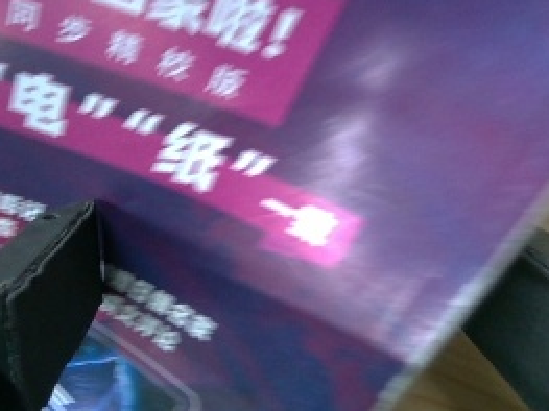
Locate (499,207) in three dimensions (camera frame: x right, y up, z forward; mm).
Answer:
(41, 0, 86)

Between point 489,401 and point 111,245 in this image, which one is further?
point 489,401

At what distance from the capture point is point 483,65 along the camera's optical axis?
0.276ft

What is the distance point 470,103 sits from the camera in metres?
0.086

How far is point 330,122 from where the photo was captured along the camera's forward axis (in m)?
0.078

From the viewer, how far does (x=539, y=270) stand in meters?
0.072

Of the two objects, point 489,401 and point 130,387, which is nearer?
point 130,387

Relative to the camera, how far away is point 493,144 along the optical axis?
3.40 inches

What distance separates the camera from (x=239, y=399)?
9.1cm

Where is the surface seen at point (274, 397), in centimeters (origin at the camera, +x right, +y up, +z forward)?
(0.0, -3.8, 9.0)

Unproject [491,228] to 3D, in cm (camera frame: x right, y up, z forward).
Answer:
(3.9, -0.4, 8.5)

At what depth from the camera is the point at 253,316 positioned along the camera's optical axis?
0.287 ft

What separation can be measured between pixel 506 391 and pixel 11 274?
0.120 meters

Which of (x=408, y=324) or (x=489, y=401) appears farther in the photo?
(x=489, y=401)

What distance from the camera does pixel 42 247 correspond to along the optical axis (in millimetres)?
65

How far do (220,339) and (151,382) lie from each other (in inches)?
0.77

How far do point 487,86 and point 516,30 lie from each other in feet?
0.034

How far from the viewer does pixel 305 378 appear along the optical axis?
0.088 m

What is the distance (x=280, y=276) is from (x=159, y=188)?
0.030 metres

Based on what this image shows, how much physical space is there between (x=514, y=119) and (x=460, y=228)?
0.071 feet

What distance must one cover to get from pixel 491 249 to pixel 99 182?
0.072 m
